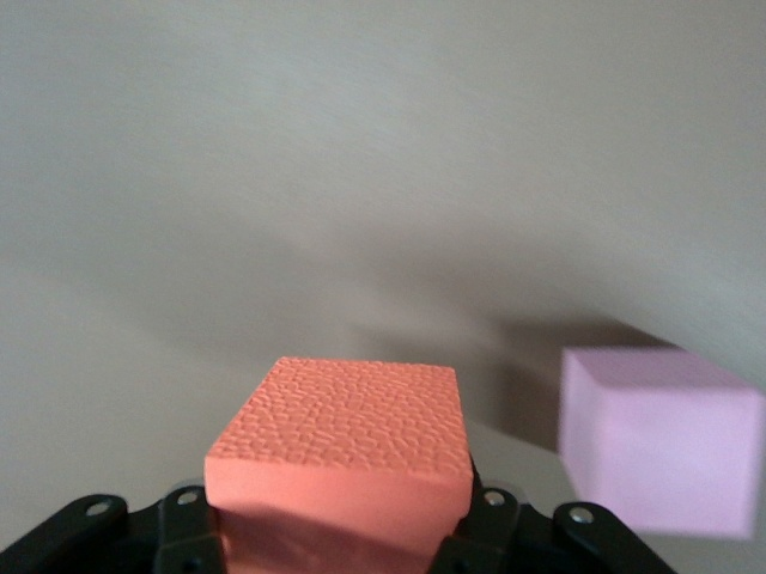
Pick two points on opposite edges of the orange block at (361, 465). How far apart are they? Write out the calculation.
Actual size ≈ 6.3 cm
Opposite edges: (205, 464), (470, 467)
Apparent size = √((470 - 205)² + (467 - 464)²) = 265 px
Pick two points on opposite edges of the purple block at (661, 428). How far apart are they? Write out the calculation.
Actual size ≈ 8.7 cm
Opposite edges: (655, 533), (667, 349)
Apparent size = √((667 - 655)² + (533 - 349)²) = 184 px
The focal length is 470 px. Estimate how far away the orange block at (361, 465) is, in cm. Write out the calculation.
Distance from the camera = focal length × actual size / apparent size = 470 × 6.3 / 265 = 11.2 cm
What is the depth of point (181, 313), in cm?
27.1
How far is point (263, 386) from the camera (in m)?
0.142
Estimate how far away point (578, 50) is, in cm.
21.9
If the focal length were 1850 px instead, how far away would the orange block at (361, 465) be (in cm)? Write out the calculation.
Distance from the camera = focal length × actual size / apparent size = 1850 × 6.3 / 265 = 44.0 cm
